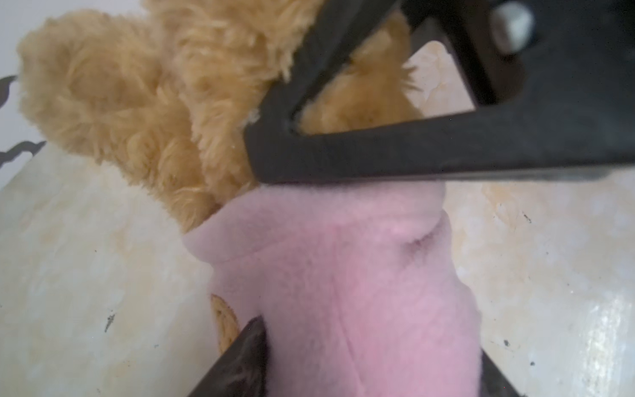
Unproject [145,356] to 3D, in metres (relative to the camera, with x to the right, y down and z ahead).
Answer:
(-0.138, 0.119, 0.265)

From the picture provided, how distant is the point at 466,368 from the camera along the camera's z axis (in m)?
0.067

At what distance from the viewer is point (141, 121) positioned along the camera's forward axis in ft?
0.336

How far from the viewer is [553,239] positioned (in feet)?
0.605

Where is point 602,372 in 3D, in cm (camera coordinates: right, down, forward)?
(16.5, 9.4, 15.6)

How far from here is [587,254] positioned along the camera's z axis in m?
0.174

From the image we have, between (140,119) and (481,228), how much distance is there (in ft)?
0.699

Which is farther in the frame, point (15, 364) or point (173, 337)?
point (15, 364)

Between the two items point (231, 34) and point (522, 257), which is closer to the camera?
point (231, 34)

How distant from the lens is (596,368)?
0.157 meters

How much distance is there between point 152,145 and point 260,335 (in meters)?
0.069

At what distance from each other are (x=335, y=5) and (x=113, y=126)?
0.086 meters

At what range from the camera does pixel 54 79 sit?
0.336 ft

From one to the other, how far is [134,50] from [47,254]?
0.356m

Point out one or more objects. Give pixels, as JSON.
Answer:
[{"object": "pale pink fleece shirt", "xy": [357, 282]}]

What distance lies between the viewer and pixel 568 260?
177mm

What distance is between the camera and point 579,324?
0.166 meters

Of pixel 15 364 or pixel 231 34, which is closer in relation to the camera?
pixel 231 34
